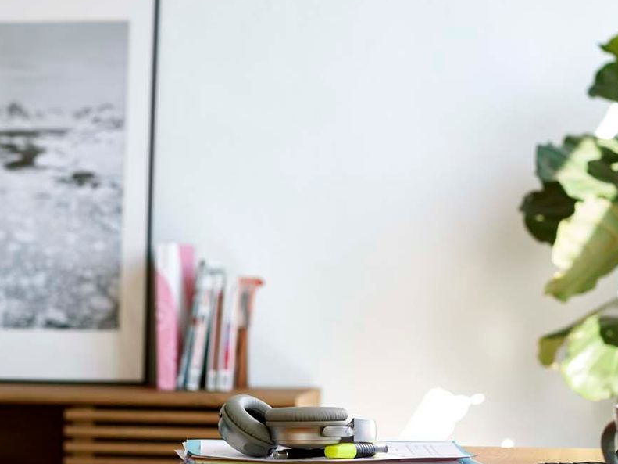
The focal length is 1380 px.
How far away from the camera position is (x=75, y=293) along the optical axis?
408cm

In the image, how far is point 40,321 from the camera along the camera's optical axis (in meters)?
4.09

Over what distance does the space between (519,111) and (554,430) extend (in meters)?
0.91

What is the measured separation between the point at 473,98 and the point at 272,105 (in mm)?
596

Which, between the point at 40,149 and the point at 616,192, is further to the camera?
the point at 40,149

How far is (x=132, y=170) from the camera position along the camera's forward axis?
161 inches

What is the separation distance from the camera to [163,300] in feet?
12.5

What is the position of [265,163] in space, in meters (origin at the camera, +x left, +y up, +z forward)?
(0.13, 0.20, 4.08)

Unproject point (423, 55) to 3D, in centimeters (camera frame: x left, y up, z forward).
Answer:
(-34, 52, 401)

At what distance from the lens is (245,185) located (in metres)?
4.08

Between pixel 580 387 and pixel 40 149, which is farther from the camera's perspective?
pixel 40 149

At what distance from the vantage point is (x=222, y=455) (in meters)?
1.84

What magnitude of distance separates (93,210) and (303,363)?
77 centimetres

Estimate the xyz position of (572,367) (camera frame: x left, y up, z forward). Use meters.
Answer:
(-0.65, -0.33, 3.41)

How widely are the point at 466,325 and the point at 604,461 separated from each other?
207 cm

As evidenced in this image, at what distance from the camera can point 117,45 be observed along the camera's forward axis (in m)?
4.12

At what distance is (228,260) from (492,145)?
84 cm

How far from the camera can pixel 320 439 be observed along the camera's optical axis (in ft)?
6.04

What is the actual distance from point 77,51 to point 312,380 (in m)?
1.21

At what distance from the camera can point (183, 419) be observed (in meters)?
3.69

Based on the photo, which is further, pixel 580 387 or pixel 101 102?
pixel 101 102
